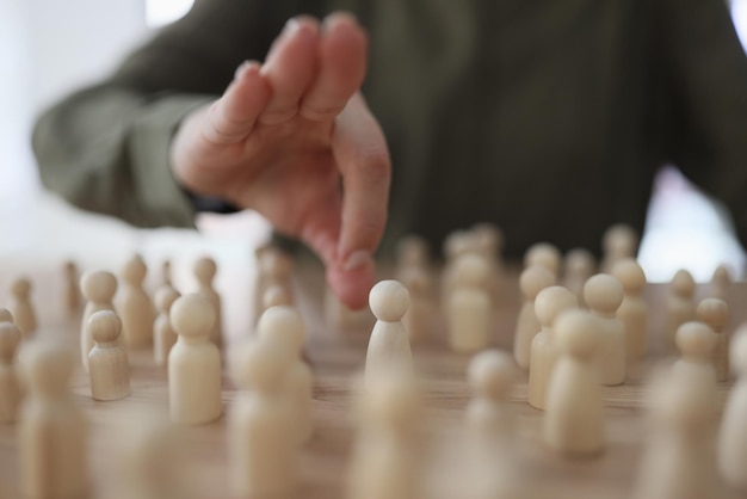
- Checking: how far is the isolated single figurine at [388, 331] from my camera right now?
- Roughly 0.460 metres.
- Checking: how far is the wooden figurine at [575, 388] from my camera right now?
- Roughly 0.413 metres.
- How much is the width of the wooden figurine at [575, 388]?
- Roughly 0.020 metres.
